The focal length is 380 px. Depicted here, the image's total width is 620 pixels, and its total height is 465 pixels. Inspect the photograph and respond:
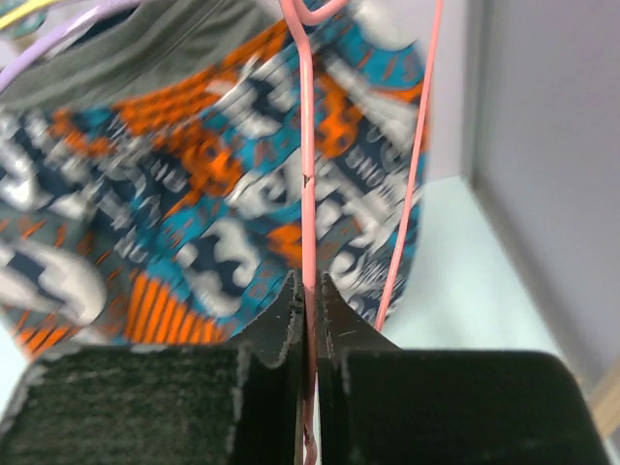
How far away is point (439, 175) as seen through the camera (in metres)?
0.74

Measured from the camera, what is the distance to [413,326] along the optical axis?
557 mm

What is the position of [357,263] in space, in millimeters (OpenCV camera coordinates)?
(47, 32, 406)

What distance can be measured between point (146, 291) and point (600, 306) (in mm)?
485

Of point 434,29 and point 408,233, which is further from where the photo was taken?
point 434,29

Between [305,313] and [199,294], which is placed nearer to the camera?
[305,313]

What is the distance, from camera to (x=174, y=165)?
29.2 cm

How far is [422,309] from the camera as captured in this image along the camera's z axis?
0.57 meters

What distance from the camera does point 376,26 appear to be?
0.28m

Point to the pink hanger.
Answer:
(307, 174)

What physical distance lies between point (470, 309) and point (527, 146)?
0.790 feet

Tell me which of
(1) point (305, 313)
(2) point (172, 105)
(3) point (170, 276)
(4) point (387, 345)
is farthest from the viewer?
(3) point (170, 276)

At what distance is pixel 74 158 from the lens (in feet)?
0.85

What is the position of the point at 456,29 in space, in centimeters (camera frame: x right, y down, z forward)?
(21.0, -30.2, 55.3)

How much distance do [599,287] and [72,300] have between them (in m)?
0.53

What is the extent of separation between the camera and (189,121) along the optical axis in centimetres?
27.6

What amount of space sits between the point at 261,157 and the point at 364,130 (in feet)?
0.29

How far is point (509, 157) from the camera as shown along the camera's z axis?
57.3 centimetres
